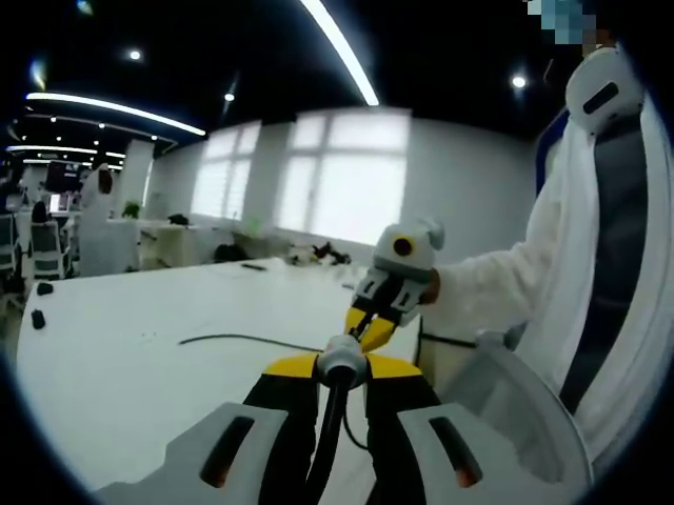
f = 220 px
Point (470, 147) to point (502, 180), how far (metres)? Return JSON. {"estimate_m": 0.53}
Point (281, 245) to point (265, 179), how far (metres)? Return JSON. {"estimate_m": 1.17}
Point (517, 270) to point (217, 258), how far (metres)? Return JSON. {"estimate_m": 1.71}
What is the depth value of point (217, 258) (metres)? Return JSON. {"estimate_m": 1.49}
